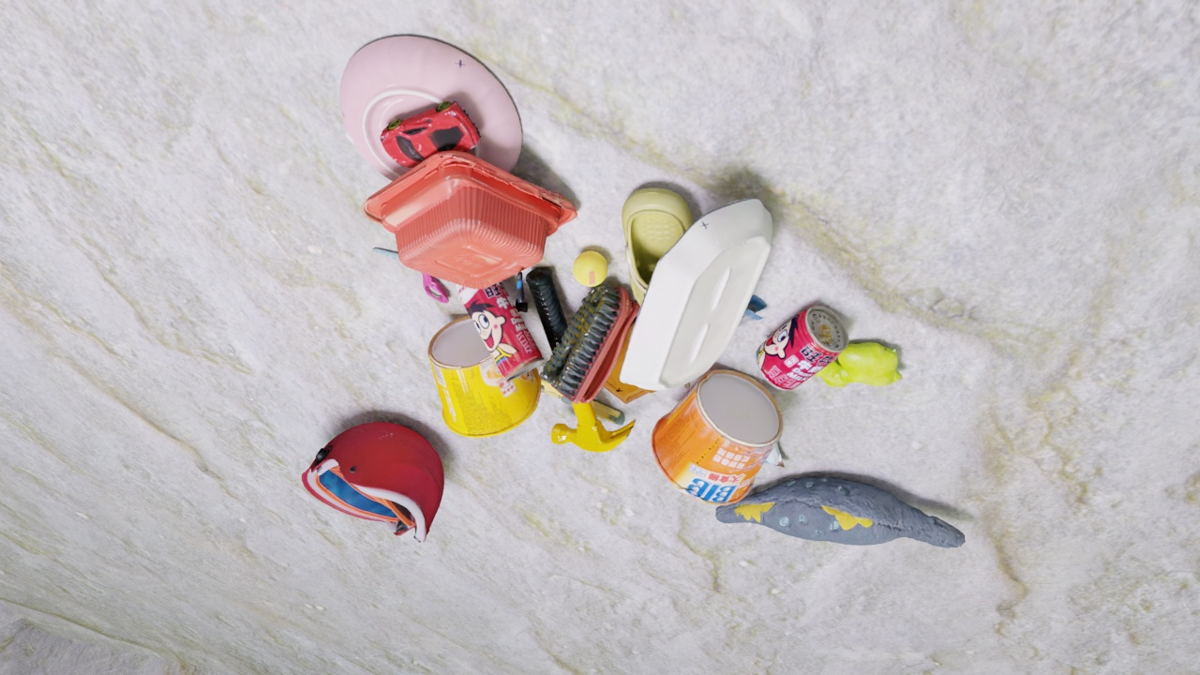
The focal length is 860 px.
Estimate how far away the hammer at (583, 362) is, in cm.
110.2
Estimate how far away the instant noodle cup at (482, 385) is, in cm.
110.8
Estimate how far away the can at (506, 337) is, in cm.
102.5
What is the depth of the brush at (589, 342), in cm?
102.1
